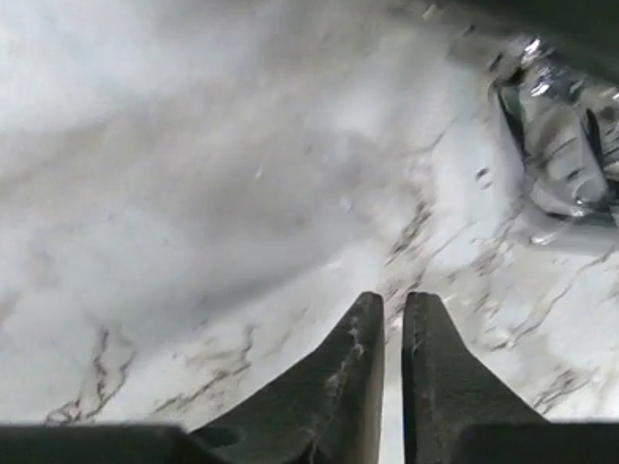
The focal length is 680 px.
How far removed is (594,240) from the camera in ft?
0.67

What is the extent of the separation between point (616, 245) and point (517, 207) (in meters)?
0.05

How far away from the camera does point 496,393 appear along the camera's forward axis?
8.7cm

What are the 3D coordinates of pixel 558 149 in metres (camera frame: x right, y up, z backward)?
(0.065, 0.022, -0.170)

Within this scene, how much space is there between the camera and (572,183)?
0.17 meters

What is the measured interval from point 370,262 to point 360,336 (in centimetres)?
6.2

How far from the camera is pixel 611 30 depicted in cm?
9.2

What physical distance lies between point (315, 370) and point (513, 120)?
0.332 feet

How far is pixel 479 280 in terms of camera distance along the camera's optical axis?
19.2cm

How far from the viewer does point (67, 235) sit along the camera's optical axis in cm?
14.3

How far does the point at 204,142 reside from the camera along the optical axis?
14.5 centimetres

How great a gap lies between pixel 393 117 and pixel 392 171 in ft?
0.04

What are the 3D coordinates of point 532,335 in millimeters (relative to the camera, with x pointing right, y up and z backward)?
(72, -33, -211)

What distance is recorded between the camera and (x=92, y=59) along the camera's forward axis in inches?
5.17

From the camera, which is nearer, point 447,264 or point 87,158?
point 87,158

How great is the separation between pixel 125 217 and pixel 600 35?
0.321 ft

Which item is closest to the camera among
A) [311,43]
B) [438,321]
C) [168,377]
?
[438,321]

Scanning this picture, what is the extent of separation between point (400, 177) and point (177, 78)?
0.06 m

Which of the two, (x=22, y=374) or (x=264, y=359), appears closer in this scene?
(x=22, y=374)

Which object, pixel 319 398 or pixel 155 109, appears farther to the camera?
pixel 155 109

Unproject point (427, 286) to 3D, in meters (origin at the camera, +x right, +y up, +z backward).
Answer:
(0.032, -0.015, -0.185)

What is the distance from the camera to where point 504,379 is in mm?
215

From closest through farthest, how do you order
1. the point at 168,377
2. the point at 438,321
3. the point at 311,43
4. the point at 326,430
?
the point at 326,430, the point at 438,321, the point at 311,43, the point at 168,377
